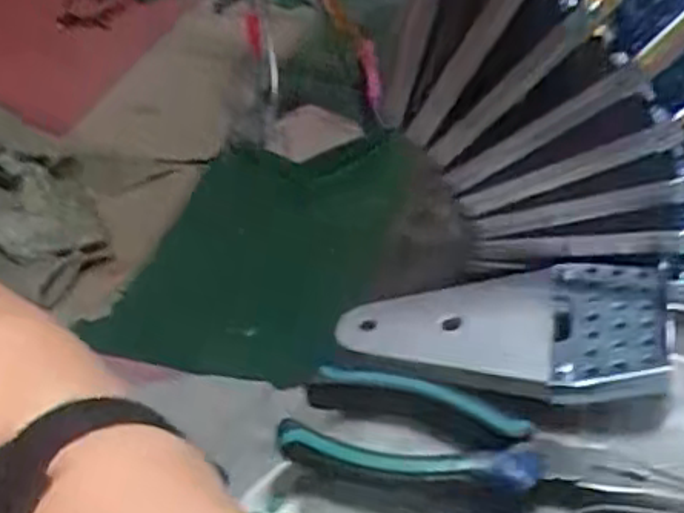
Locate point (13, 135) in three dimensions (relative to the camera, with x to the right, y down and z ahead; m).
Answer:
(-0.646, -0.238, 1.761)

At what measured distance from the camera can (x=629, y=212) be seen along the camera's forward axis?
35.8 centimetres

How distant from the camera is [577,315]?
35.8 centimetres

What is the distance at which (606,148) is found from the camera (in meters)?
0.34

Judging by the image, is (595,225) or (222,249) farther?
(222,249)

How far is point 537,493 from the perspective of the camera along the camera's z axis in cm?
30.7

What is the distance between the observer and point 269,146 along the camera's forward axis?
6.303 ft

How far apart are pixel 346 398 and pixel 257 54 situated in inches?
68.81

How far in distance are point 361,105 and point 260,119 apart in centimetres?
25.8

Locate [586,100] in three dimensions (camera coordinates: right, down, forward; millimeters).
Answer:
(93, -59, 329)

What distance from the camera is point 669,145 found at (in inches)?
13.01

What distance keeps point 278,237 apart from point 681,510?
1501 mm

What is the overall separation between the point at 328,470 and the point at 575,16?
0.619ft

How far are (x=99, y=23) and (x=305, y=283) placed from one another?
1.28m

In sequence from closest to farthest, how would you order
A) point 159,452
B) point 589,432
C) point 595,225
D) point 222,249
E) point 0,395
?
point 159,452 < point 0,395 < point 589,432 < point 595,225 < point 222,249

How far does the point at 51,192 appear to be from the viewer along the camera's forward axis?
1696mm

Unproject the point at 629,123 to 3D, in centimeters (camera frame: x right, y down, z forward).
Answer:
(10.9, -5.1, 32.9)

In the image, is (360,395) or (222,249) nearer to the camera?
(360,395)

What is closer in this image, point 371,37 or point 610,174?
point 610,174

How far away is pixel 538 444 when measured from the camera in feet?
1.04

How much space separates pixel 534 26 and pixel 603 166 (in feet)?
0.20

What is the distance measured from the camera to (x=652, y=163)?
1.108ft

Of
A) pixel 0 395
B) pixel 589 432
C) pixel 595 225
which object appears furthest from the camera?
pixel 595 225
